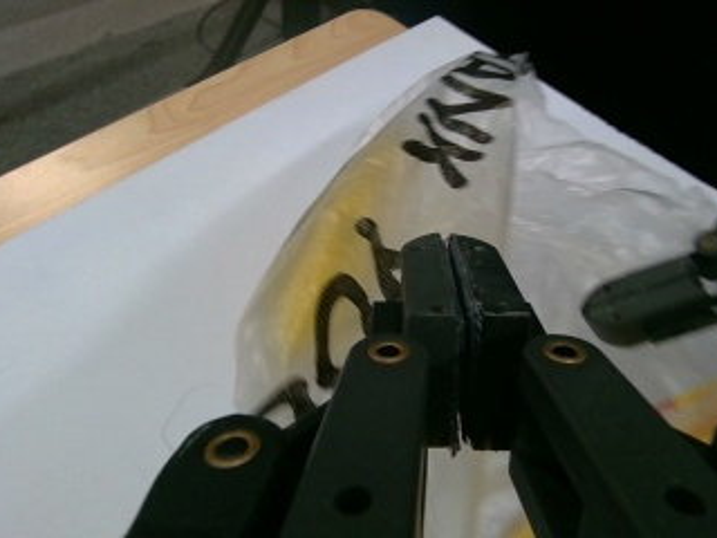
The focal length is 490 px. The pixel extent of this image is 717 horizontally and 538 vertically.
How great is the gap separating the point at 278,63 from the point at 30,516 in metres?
0.302

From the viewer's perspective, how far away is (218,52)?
1327mm

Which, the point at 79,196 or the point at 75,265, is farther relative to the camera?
the point at 79,196

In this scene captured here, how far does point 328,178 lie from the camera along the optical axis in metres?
0.276

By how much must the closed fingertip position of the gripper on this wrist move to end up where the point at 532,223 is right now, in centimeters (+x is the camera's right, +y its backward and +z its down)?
(7.9, -15.7, -2.8)

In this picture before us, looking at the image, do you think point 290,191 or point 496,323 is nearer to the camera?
point 496,323

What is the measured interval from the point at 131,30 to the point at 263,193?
143.8 centimetres

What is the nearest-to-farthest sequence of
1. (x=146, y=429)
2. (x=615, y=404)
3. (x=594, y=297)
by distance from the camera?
(x=615, y=404)
(x=594, y=297)
(x=146, y=429)

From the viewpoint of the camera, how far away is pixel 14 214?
267 millimetres

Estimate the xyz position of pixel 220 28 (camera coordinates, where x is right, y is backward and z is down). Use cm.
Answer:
(-40.5, -147.3, -71.5)

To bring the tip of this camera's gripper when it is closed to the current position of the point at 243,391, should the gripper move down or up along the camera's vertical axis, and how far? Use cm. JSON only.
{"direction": "down", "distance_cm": 4.9}

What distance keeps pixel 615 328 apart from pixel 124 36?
5.197 ft

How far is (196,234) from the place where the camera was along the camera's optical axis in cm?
24.8

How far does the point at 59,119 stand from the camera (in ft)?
3.963

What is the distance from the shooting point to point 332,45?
0.378 meters

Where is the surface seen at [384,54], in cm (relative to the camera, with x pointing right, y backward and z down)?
(1.9, -34.2, -15.1)

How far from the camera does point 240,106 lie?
329 millimetres

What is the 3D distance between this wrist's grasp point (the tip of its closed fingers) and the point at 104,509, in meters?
0.156

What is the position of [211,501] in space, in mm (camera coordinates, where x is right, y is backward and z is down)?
(-15, -53, 25)

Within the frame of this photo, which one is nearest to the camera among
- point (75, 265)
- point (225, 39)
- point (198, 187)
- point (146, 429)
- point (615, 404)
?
point (615, 404)

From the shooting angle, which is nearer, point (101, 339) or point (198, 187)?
point (101, 339)

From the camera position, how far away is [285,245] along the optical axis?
24.5 cm

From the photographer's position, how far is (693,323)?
15.4 centimetres

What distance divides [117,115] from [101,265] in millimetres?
1170

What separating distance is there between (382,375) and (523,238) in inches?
8.40

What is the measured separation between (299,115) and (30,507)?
0.753 ft

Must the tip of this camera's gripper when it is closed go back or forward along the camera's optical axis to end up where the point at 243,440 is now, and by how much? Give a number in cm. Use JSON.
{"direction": "back", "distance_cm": 4.7}
